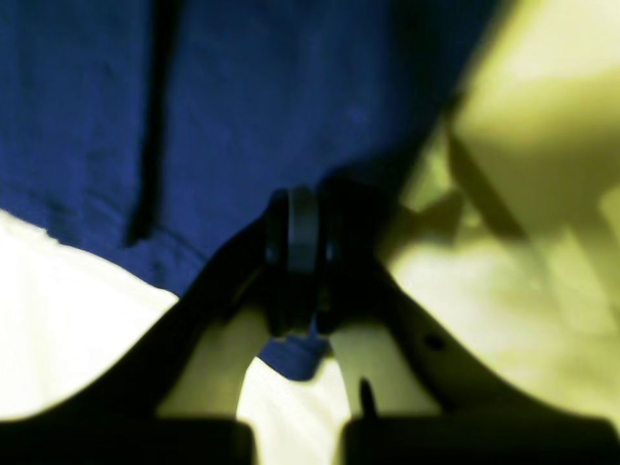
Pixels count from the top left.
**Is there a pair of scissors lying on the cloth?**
No, there are no scissors in view.

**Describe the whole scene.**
A black gripper reaches in from the bottom of the photo, its fingers over a piece of dark blue fabric. A bright white area lies at the lower left, and a yellowish, shadowed surface lies on the right. The picture is rather blurry.

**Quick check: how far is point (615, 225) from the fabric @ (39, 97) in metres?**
About 0.261 metres.

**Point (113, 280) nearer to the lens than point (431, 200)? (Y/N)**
N.

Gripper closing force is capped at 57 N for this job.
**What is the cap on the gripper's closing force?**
The closing force is capped at 57 N.

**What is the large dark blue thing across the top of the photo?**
It looks like a piece of dark blue fabric.

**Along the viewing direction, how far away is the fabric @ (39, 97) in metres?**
About 0.186 metres.

